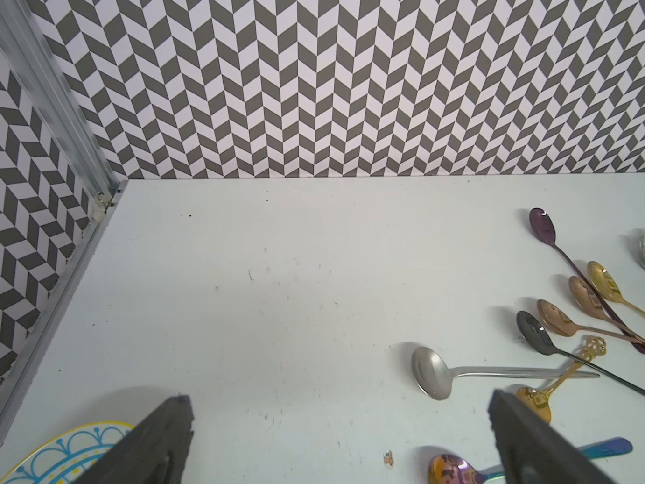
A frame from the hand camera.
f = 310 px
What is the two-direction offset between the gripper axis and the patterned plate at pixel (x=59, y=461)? Correction is 21.8 centimetres left and 19.5 centimetres down.
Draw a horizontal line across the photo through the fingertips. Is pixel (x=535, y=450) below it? Yes.
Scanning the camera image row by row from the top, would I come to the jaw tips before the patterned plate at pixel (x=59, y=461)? Yes.
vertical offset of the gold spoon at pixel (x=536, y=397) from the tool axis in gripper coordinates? Move the gripper 19.7 centimetres down.
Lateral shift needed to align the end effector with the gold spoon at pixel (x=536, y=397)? My estimate is 21.3 centimetres right.
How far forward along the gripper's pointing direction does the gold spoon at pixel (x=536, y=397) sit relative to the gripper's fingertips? About 14.2 centimetres, forward only.
